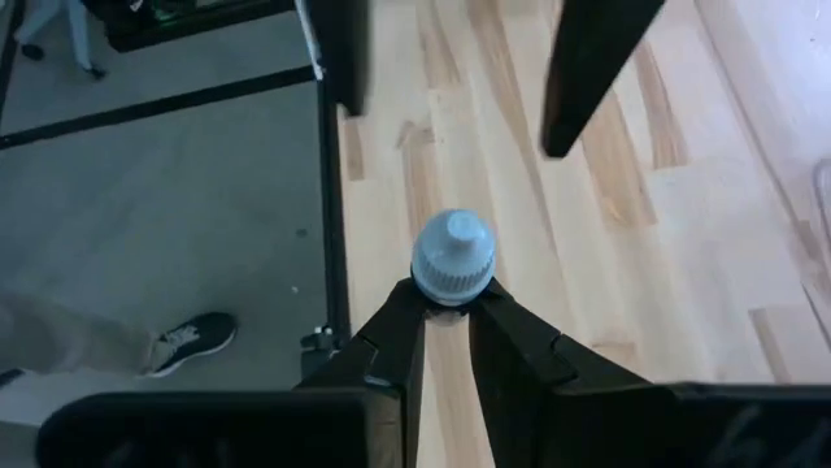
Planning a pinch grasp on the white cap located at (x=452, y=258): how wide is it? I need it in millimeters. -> That'd be about 17 mm.
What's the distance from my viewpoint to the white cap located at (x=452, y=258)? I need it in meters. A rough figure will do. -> That's 0.08 m.
